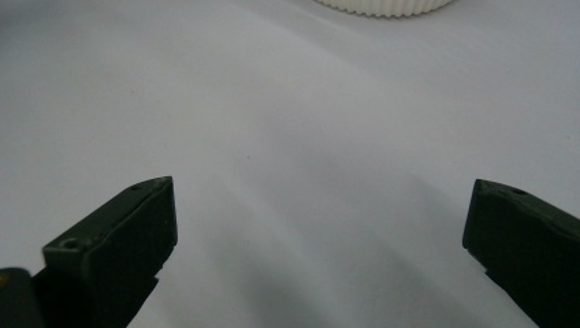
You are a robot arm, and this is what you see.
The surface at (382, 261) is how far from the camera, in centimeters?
11.8 cm
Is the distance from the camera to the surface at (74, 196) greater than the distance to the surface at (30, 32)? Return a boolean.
false
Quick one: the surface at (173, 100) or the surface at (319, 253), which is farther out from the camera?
the surface at (173, 100)
